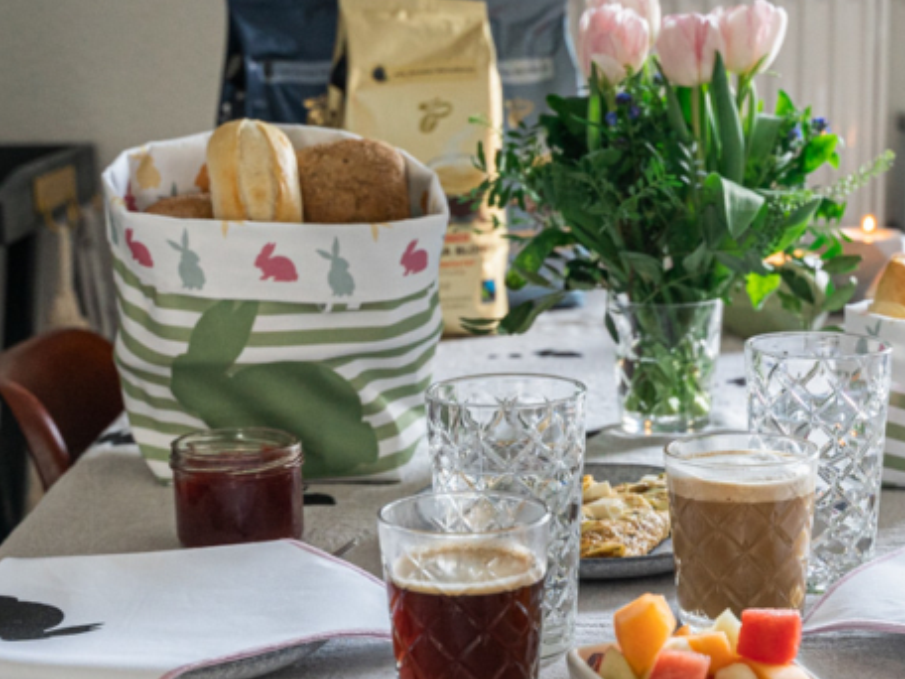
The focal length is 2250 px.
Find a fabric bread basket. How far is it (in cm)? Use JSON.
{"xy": [274, 316], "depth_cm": 137.1}
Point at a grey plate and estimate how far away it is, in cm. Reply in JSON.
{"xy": [203, 678], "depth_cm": 106.5}
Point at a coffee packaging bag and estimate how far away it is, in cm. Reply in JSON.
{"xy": [435, 122], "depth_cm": 182.3}
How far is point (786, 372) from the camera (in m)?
1.235
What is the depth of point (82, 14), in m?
2.522
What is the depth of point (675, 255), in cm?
144.4
